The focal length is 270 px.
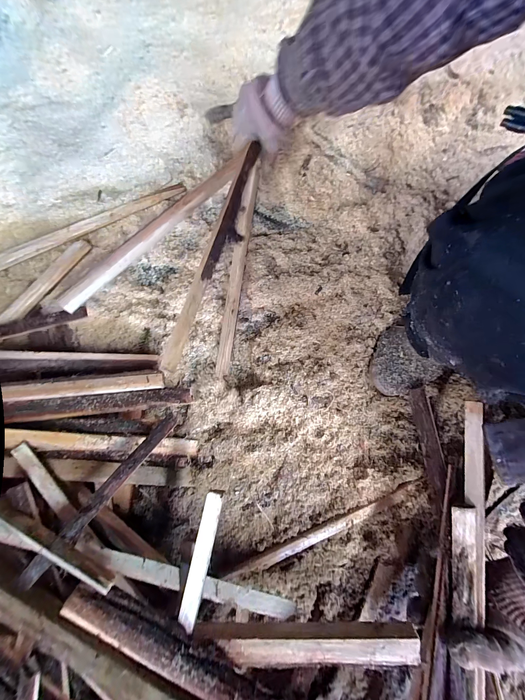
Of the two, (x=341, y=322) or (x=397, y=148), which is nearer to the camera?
(x=341, y=322)

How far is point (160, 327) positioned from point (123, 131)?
1.104ft

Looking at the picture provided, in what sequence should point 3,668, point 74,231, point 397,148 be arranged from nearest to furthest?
point 3,668 < point 74,231 < point 397,148

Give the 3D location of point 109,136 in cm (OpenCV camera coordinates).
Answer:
(-25.4, -35.5, 44.6)

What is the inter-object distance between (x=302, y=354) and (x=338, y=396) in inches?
3.16

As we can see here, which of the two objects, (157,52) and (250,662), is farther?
(157,52)

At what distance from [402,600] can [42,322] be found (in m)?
0.61

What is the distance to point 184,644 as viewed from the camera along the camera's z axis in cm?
26.4

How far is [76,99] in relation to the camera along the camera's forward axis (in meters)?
0.49

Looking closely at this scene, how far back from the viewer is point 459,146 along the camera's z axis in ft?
1.48

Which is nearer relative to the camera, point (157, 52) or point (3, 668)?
point (3, 668)

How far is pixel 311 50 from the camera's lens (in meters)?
0.28

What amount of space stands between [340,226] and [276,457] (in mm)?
377

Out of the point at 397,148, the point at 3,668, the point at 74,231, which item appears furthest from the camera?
the point at 397,148

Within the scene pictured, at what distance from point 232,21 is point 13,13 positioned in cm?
43.2

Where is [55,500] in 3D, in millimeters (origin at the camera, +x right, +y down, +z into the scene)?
(-241, 176, 313)

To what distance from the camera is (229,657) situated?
27.8cm

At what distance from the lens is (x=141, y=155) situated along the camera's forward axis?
0.46 m

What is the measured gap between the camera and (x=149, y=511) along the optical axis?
1.275 ft

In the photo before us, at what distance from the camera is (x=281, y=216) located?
18.20 inches

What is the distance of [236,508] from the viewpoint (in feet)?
1.24

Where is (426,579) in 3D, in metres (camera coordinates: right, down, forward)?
(0.192, 0.268, 0.313)

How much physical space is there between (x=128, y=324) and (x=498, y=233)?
43.2 centimetres
